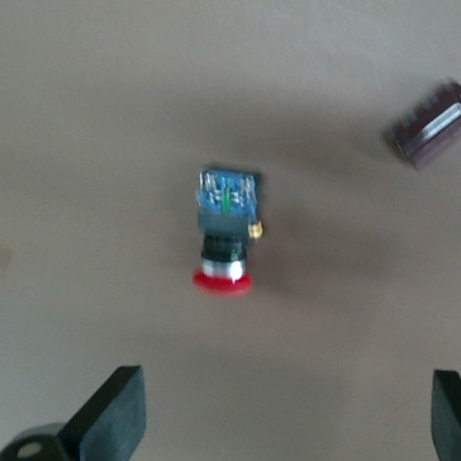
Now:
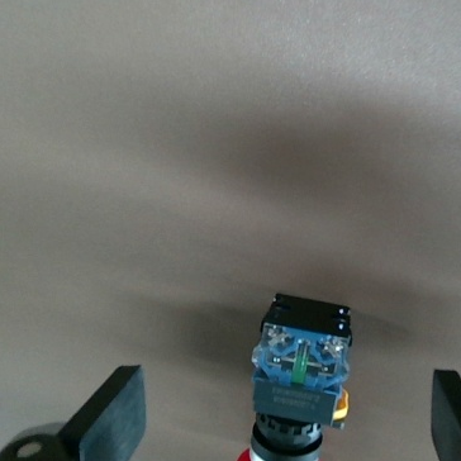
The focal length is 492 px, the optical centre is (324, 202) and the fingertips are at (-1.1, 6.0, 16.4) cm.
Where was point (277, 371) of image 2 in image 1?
[212, 205]
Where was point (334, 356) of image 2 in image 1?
[247, 194]
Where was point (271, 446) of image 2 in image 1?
[213, 256]
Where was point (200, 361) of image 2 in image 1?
[166, 212]
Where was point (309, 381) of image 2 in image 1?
[232, 211]
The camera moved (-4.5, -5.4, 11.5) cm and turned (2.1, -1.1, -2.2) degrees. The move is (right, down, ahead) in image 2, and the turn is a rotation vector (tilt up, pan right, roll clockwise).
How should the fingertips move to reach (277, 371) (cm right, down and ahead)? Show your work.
Same point in image 1: (212, 205)
Lens distortion: small
With the camera's turn undone = (212, 205) rotated by (-2.1, 1.1, 2.2) degrees = (221, 219)
Parallax in y = 219 - 371 = -152 px
Pixels from centre = 219 - 202 = 17 px
Depth = (focal length * move down - pixels from centre * move ahead) / parallax = (492 * (-5.4) - 17 * 11.5) / (-152) = (-2656.8 - 195.5) / (-152) = -2852.3 / (-152) = 18.8 cm
Right of the camera = (x - centre x) * depth / focal length = (277 - 324) * 18.8 / 492 = -1.8 cm
Down from the camera = (y - centre y) * depth / focal length = (371 - 202) * 18.8 / 492 = 6.5 cm
From the fingertips = (right, down, depth) - fingertips = (-1.8, 6.5, 18.8) - (-1.1, 6.0, 16.4) = (-0.7, 0.5, 2.4) cm
Between the fingers? no
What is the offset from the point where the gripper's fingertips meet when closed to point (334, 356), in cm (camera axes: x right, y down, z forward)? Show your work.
Same point in image 1: (247, 194)
Lens distortion: small
With the camera's turn undone = (247, 194) rotated by (-2.1, 1.1, 2.2) degrees = (257, 209)
Parallax in y = 209 - 356 = -147 px
Pixels from centre = 209 - 202 = 7 px
Depth = (focal length * move down - pixels from centre * move ahead) / parallax = (492 * (-5.4) - 7 * 11.5) / (-147) = (-2656.8 - 80.5) / (-147) = -2737.3 / (-147) = 18.6 cm
Right of the camera = (x - centre x) * depth / focal length = (334 - 324) * 18.6 / 492 = 0.4 cm
Down from the camera = (y - centre y) * depth / focal length = (356 - 202) * 18.6 / 492 = 5.8 cm
From the fingertips = (right, down, depth) - fingertips = (0.4, 5.8, 18.6) - (-1.1, 6.0, 16.4) = (1.5, -0.2, 2.2) cm
Between the fingers? no
